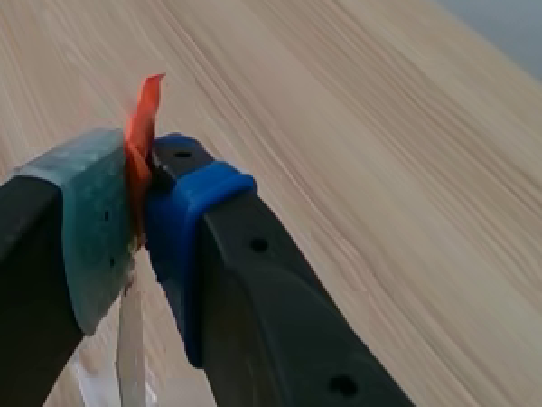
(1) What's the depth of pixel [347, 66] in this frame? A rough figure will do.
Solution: 0.59 m
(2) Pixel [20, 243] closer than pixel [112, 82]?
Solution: yep
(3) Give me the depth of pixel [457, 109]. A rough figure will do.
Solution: 0.56 m
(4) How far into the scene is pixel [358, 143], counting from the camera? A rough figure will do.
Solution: 0.53 m
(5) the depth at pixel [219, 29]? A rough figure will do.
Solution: 0.62 m
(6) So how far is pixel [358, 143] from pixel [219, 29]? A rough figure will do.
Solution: 0.18 m
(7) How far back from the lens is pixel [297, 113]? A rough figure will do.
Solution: 0.55 m
